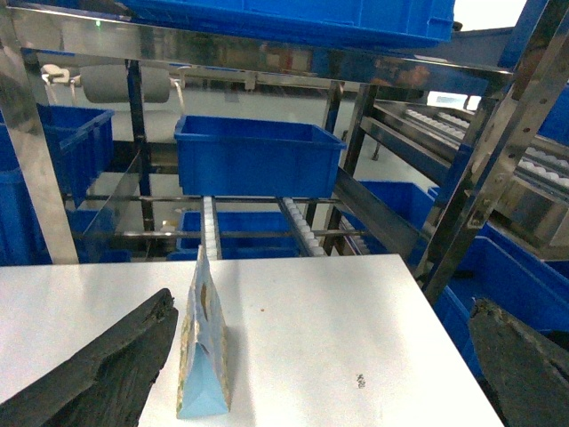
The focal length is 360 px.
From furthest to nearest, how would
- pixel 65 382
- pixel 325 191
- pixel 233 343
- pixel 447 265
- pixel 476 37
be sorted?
pixel 325 191
pixel 447 265
pixel 476 37
pixel 233 343
pixel 65 382

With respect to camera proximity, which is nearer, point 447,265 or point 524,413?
point 524,413

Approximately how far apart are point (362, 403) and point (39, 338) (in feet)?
1.343

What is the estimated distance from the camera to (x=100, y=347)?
7.4 centimetres

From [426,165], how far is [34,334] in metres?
0.831

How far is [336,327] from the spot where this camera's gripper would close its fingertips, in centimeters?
44.1

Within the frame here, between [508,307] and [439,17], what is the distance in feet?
3.439

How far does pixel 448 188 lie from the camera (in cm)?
67.5

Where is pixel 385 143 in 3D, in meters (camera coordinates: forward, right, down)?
(1.072, 0.285, -0.233)

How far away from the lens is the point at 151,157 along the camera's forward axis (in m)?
1.185

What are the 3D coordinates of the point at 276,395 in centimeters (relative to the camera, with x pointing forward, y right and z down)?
(42.4, -1.6, 20.9)

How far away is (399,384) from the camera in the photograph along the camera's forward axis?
0.457m

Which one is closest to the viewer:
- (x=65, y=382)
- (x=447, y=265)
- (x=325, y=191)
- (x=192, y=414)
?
(x=65, y=382)

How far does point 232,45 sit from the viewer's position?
40.5 cm

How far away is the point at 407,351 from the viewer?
500 mm

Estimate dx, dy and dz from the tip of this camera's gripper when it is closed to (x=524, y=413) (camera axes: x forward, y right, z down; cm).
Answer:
(-2.1, 4.4, 2.1)

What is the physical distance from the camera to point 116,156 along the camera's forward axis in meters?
1.134

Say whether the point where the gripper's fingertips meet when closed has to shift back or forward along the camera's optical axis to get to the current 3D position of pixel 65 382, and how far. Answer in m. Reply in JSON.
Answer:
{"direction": "back", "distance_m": 0.036}

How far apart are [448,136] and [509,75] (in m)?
0.622

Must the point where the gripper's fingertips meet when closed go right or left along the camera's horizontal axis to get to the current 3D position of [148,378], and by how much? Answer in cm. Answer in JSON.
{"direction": "left", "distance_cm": 4.3}

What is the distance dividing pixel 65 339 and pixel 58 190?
193 mm

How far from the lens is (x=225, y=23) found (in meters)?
0.413

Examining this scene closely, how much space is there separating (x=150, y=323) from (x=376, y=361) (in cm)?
45.6

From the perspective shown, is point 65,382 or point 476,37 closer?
point 65,382

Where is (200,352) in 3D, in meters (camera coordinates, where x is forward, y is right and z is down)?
(0.315, -0.080, 0.117)

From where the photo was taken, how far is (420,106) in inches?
51.96

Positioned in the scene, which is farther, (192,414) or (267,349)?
(267,349)
